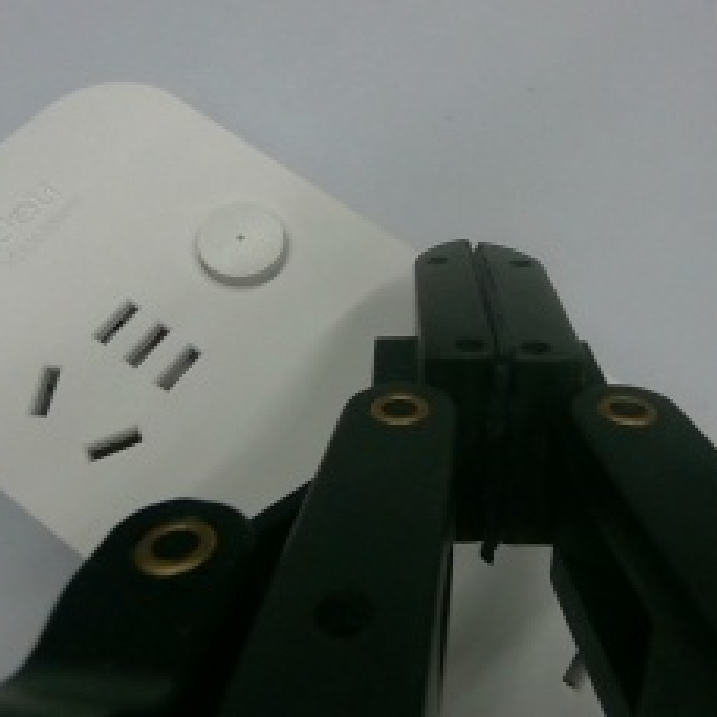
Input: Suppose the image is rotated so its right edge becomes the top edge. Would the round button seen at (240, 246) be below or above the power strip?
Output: above
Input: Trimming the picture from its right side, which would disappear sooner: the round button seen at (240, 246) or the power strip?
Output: the round button
